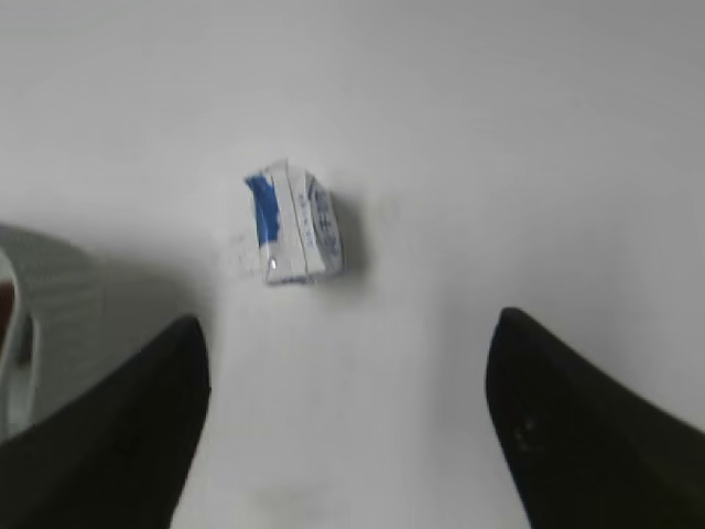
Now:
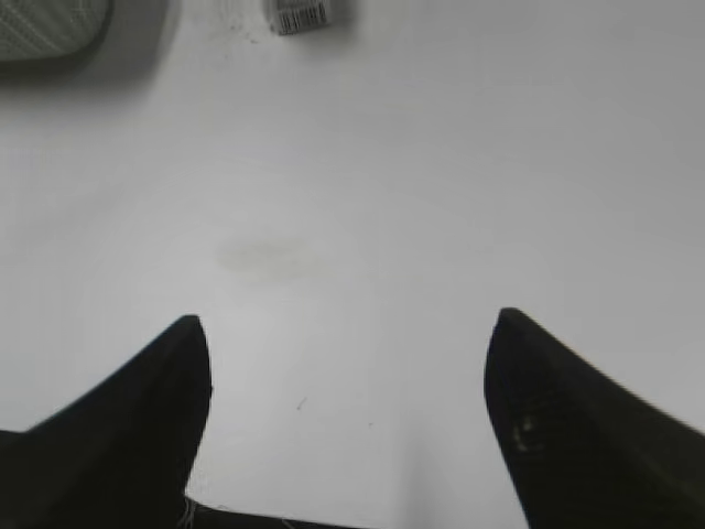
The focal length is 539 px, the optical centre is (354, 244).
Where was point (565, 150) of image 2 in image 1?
hidden
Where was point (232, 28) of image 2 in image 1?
[250, 273]
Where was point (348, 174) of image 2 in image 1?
[365, 438]
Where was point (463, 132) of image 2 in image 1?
[468, 398]
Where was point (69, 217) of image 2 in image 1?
hidden
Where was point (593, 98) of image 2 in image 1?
hidden
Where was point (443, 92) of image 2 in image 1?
[451, 353]
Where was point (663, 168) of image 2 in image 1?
hidden
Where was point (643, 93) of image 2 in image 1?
[637, 363]
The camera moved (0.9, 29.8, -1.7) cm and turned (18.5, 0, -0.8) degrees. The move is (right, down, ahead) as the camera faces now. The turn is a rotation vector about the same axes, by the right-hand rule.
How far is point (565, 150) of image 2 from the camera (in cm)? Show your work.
Same point in image 1: hidden, so can't triangulate
Estimated depth ≈ 33.8 cm
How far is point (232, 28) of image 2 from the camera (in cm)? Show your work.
Same point in image 1: (250, 273)
Lens distortion: small
Corrected for the turn = (250, 273) rotated by (-18.5, 0, 0.8) degrees = (241, 456)
Shift in y = 456 - 28 = 428 px
Pixels from centre = 456 - 244 = 212 px
Depth = (focal length · move down - pixels from centre · move ahead) / shift = (539 · 29.8 - 212 · (-1.7)) / 428 = (16062.2 - (-360.4)) / 428 = 16422.6 / 428 = 38.4 cm
